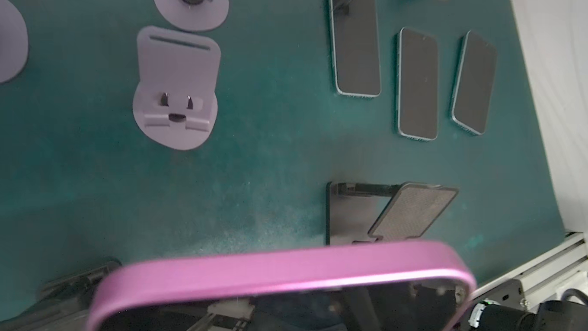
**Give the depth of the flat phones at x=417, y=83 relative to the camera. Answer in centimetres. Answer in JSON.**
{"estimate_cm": 41.6}

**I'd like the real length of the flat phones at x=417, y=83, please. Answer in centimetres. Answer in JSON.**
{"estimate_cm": 14.9}

